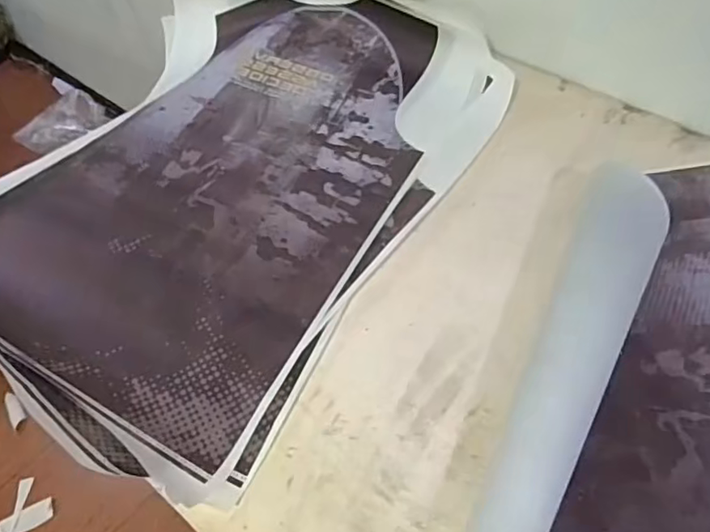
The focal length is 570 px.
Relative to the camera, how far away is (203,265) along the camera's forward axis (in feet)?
2.234

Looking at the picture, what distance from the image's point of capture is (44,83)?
6.568 ft

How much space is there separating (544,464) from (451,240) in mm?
289

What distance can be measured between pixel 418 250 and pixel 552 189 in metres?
0.200

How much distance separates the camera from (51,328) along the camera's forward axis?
23.94 inches

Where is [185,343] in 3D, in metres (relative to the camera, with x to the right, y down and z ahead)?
(-0.190, 0.087, 0.616)

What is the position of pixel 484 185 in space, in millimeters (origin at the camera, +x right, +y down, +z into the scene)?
(163, -101, 758)

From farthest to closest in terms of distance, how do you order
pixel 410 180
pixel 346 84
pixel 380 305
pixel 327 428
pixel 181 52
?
pixel 181 52 > pixel 346 84 > pixel 410 180 > pixel 380 305 > pixel 327 428

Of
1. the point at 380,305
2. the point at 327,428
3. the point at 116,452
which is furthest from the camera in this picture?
the point at 380,305

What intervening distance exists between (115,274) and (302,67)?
1.452ft

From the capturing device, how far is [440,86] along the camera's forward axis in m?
0.849

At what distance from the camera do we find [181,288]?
2.167 ft

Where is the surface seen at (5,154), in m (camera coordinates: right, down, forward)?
(-1.169, -0.375, 1.819)

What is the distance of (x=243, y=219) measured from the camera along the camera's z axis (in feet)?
2.365

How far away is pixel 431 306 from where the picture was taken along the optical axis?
65.6cm

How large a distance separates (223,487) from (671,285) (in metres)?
0.536

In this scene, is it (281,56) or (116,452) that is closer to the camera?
(116,452)

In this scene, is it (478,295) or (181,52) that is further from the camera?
(181,52)

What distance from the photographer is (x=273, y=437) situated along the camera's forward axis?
554 millimetres

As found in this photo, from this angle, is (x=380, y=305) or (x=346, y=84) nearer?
(x=380, y=305)

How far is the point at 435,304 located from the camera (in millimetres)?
659

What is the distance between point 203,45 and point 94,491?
0.987 m

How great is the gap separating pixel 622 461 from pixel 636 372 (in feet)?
0.325
